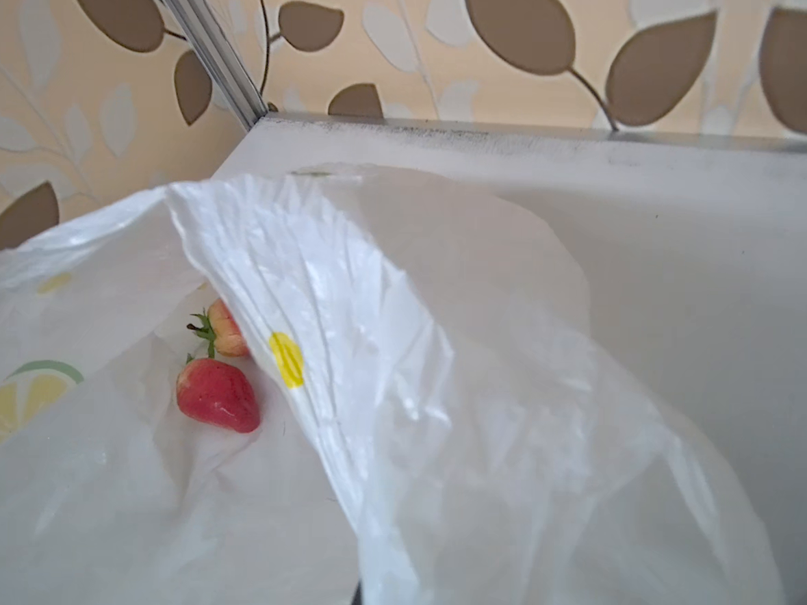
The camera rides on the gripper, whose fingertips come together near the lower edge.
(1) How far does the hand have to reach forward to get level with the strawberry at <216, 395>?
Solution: about 23.2cm
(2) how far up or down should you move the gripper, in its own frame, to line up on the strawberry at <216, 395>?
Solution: down: 11.0cm
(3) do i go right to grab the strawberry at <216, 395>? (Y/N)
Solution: N
